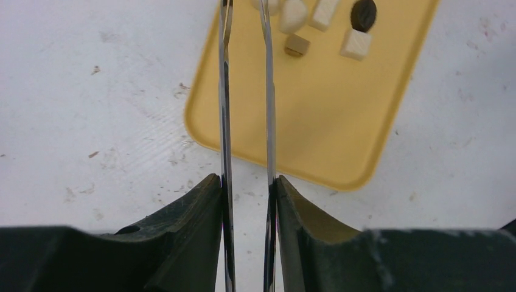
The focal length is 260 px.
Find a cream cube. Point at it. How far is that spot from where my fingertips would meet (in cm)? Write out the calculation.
Where the fingertips would meet: pixel (247, 179), depth: about 14.9 cm
Cream cube: pixel (353, 50), depth: about 27.8 cm
Ahead = object depth - fingertip depth = 27.8 - 14.9 = 12.9 cm
Right of the fingertips: about 10.8 cm
Down from the fingertips: about -12.2 cm
Straight-line distance = sqrt(ahead^2 + right^2 + down^2) = sqrt(12.9^2 + 10.8^2 + (-12.2)^2) = 20.8 cm
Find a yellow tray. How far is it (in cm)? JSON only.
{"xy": [339, 93], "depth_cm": 29.6}
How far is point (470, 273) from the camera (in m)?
0.030
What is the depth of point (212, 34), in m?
0.278
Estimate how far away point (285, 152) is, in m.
0.300
